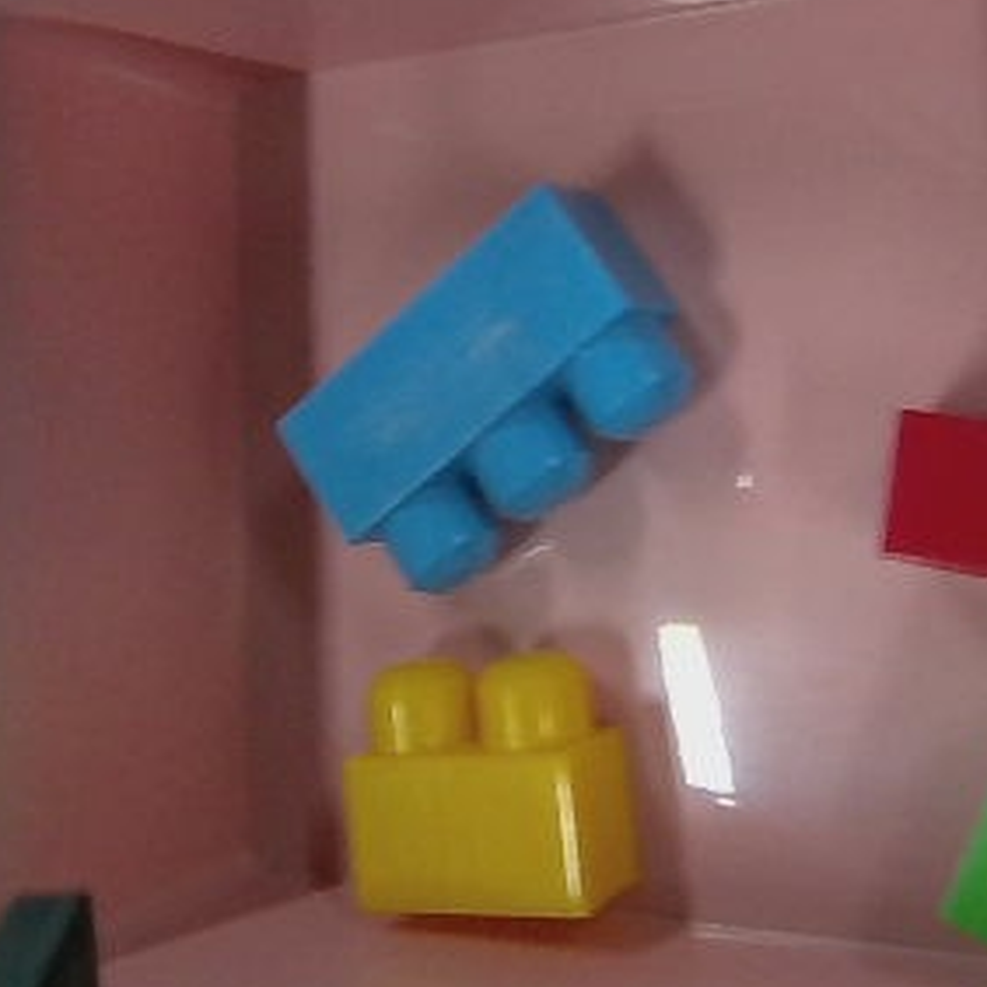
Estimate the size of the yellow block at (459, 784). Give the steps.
Physical size ≈ 7.1 cm
Opposite edges: (348, 784), (628, 784)
Apparent size = 628 − 348 = 280 px
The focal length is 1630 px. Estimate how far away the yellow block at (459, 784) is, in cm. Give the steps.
Distance = focal length × physical size / apparent size = 1630 × 7.1 / 280 = 41.3 cm
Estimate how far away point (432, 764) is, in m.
0.40
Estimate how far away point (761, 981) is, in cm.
36.3
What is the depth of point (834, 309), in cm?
37.8
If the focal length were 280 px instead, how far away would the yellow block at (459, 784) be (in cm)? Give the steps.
Distance = focal length × physical size / apparent size = 280 × 7.1 / 280 = 7.1 cm
